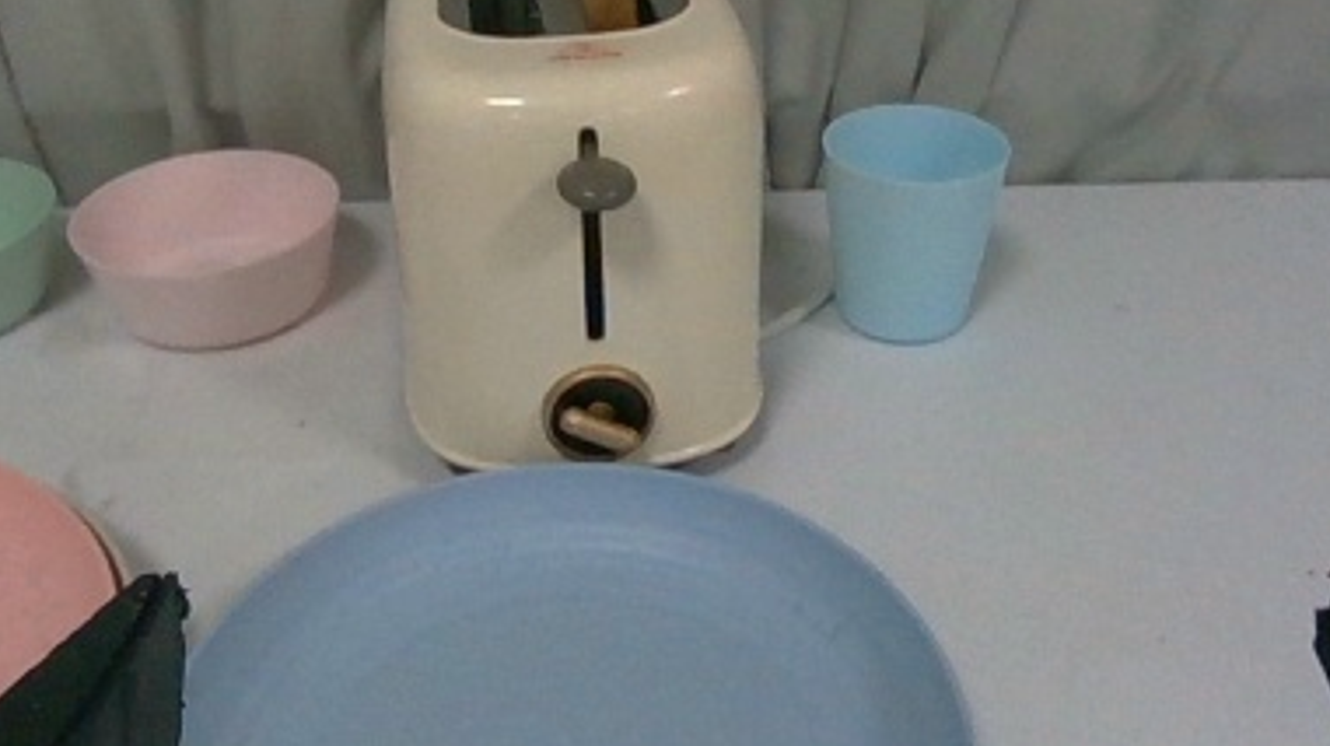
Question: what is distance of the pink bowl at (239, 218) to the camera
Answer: About 66.6 cm

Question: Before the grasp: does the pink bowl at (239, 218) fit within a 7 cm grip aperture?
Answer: No

